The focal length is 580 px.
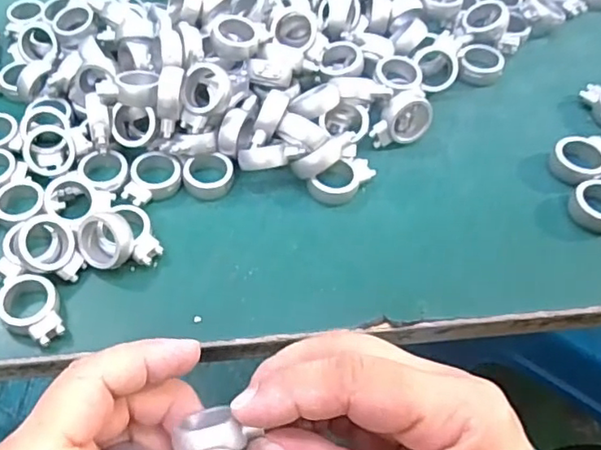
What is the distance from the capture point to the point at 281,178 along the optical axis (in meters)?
0.302

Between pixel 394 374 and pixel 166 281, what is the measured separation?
0.398 ft

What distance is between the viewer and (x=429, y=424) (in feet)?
0.587

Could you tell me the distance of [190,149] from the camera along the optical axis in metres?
0.290

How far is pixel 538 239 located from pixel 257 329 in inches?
5.70

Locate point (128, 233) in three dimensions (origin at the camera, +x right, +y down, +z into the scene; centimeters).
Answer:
(-7.9, 0.4, 25.5)

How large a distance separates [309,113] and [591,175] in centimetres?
14.3

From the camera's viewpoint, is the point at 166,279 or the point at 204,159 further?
the point at 204,159

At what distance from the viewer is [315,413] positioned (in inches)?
7.12

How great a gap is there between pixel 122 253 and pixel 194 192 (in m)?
0.055

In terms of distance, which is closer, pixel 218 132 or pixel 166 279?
pixel 166 279

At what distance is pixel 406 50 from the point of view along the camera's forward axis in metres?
0.347

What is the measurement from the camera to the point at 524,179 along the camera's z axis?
31.9 centimetres

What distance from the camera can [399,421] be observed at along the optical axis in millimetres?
179

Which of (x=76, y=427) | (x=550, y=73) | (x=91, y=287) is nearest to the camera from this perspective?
(x=76, y=427)

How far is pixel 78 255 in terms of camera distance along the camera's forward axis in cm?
25.4

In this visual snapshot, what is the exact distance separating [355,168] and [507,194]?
77 mm

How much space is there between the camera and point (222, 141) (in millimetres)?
292

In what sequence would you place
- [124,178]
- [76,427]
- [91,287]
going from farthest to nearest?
[124,178]
[91,287]
[76,427]

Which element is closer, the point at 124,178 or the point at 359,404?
the point at 359,404

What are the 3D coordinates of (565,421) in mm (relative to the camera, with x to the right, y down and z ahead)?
(404, 307, 978)

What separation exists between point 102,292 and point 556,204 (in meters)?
0.226

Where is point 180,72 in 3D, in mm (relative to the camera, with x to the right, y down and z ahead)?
(-60, -75, 278)
